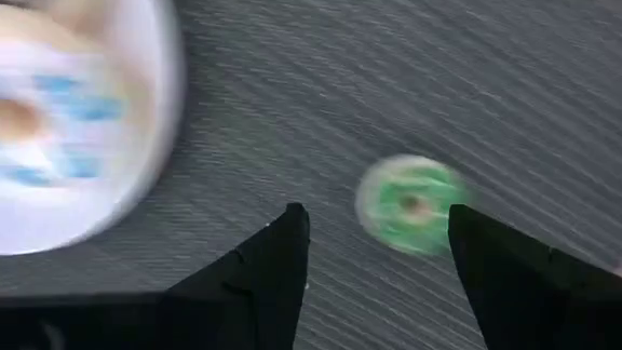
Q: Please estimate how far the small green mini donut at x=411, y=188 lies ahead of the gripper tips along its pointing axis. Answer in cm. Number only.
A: 6.0
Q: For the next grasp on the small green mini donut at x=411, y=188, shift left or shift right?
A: right
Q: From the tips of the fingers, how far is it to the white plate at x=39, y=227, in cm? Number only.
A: 18.7
